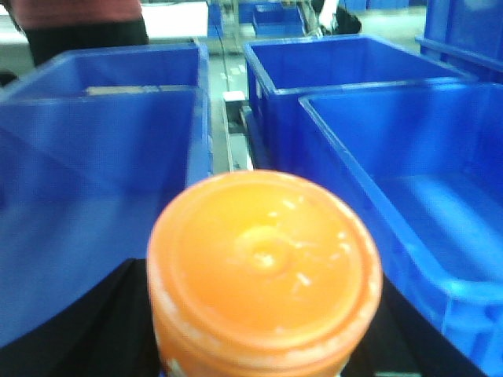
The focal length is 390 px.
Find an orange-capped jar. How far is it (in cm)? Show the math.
Location: (263, 258)
Edges: (148, 273), (382, 273)
Apparent size = 382 - 148 = 234 px
True size ~ 4.9 cm
Distance = focal length * true size / apparent size = 390 * 4.9 / 234 = 8.2 cm
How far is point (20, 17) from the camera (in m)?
1.030
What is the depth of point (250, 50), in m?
0.889
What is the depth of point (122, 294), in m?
0.096
